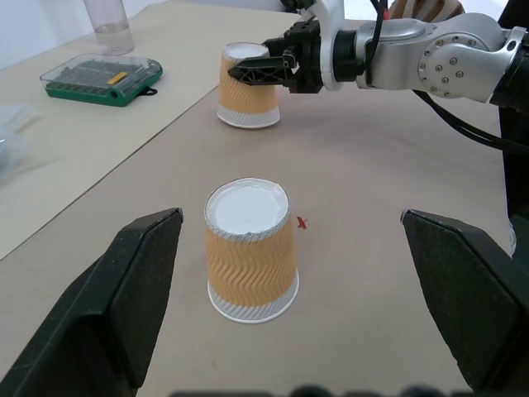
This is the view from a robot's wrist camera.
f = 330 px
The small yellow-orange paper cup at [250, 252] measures 5.6 cm across.
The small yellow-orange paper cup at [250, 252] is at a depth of 18.6 cm.
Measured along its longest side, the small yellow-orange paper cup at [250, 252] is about 9.9 cm.
